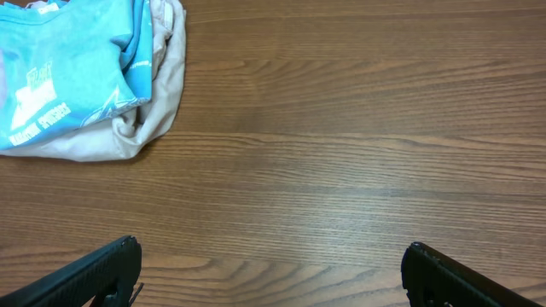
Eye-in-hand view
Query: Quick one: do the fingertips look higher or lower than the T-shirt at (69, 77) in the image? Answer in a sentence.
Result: The fingertips are lower in the image.
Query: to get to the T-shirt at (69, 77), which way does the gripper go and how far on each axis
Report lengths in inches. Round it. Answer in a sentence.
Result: Head 9 inches to the left, 1 inch up and 9 inches forward.
